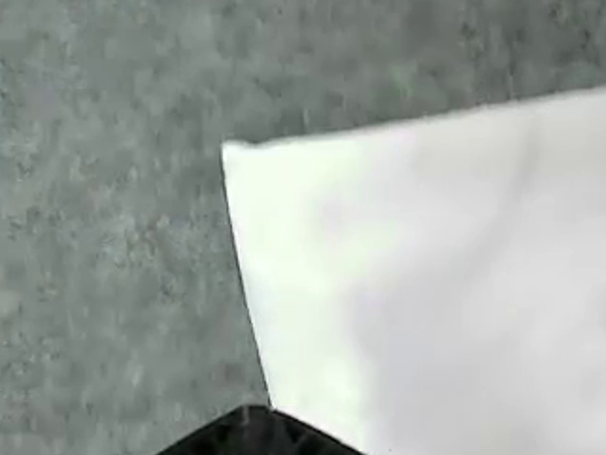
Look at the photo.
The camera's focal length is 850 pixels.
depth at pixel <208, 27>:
24cm
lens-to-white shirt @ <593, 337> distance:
24cm
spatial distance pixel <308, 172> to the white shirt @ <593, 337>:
9cm
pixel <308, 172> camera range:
24cm
